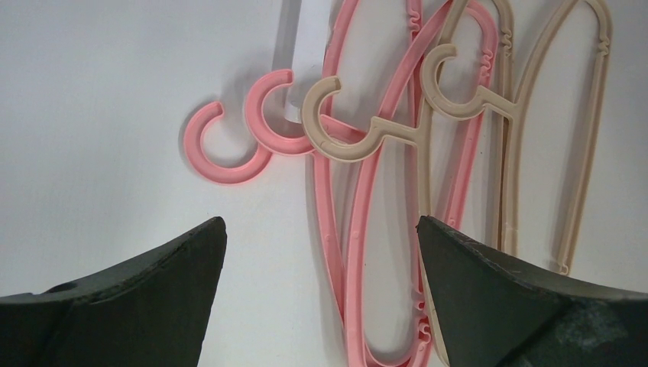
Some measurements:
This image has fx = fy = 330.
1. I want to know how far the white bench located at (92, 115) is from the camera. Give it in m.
Around 0.278 metres.
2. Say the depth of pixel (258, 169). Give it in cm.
Around 29.8 centimetres.
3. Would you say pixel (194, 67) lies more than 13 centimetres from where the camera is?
Yes.
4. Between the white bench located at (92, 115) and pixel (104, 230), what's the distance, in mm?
Around 99 millimetres.
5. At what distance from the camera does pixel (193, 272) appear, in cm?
Around 10.9 centimetres.
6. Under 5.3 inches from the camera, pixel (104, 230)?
No.
